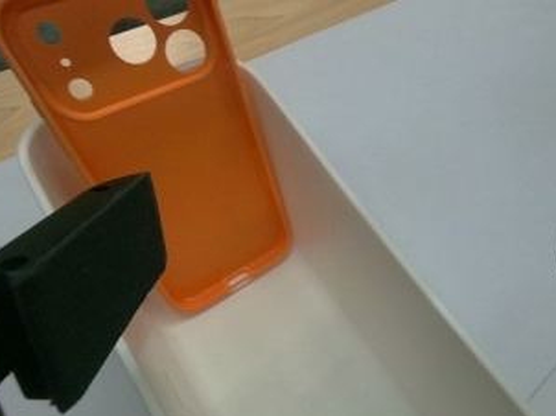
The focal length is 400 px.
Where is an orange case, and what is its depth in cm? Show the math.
Position in the image: (140, 116)
Opposite edges: (79, 166), (236, 69)
Size in the image = sqrt((236 - 79)**2 + (166 - 69)**2) = 185 px
Real size ~ 7.5 cm
Distance = focal length * real size / size in the image = 400 * 7.5 / 185 = 16.2 cm
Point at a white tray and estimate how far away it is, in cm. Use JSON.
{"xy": [330, 356], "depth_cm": 21.5}
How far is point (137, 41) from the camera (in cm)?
32.2
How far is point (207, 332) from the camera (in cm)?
21.0
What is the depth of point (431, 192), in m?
0.277
